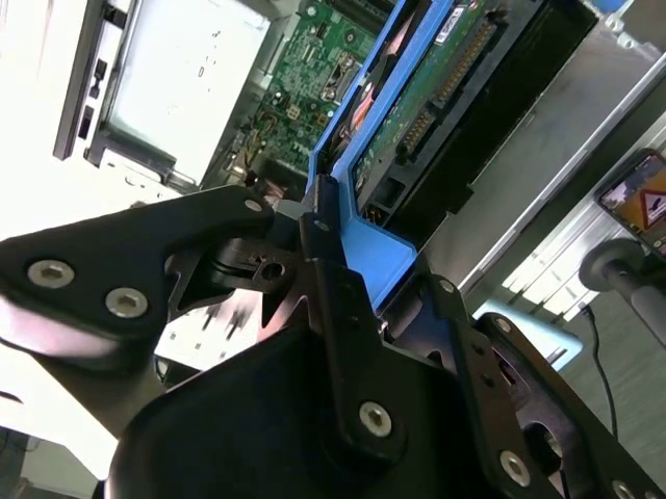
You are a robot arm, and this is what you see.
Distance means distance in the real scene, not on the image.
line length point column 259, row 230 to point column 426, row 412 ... 2.4 inches
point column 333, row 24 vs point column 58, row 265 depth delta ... 12.6 inches
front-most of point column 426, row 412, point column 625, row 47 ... Point column 426, row 412
